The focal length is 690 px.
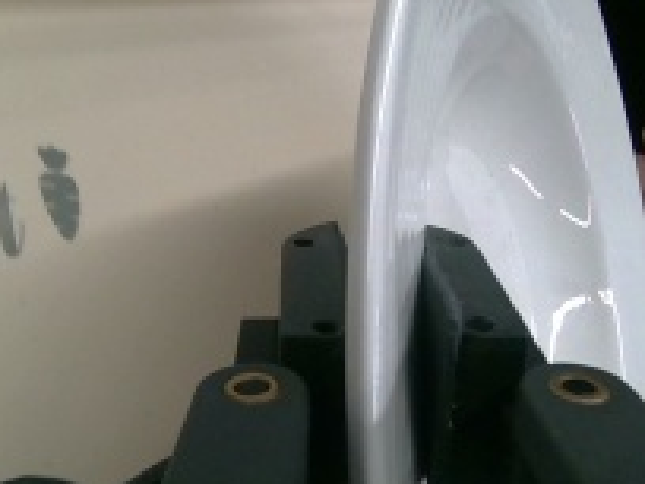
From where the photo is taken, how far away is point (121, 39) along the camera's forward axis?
0.17 m

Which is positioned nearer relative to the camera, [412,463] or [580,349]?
[412,463]

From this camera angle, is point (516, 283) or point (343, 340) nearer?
point (343, 340)

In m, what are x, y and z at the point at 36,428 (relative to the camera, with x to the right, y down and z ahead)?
(-0.047, 0.031, 0.110)

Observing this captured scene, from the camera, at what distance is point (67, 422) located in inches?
4.52

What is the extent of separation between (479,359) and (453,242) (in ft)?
0.10

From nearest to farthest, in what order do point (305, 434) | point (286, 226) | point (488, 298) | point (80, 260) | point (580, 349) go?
1. point (305, 434)
2. point (488, 298)
3. point (80, 260)
4. point (286, 226)
5. point (580, 349)

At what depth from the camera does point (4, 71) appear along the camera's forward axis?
136mm

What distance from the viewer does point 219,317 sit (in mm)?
151

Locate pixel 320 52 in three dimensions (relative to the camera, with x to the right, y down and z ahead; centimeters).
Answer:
(-0.1, -6.4, 23.7)

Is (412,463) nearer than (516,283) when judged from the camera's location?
Yes

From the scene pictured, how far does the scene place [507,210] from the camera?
0.630 feet

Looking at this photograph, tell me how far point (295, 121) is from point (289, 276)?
117 mm

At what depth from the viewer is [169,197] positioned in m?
0.15

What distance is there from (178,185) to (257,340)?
0.08 meters

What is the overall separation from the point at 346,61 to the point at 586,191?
9.5cm

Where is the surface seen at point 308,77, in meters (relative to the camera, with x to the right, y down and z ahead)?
(-0.005, -0.053, 0.224)

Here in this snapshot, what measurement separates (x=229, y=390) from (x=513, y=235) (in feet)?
0.45

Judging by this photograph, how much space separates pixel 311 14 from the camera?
243 mm

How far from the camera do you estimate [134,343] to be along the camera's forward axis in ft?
0.43

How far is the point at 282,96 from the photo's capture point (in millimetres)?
209

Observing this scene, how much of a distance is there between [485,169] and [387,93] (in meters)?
0.11

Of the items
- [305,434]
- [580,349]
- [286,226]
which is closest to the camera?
[305,434]
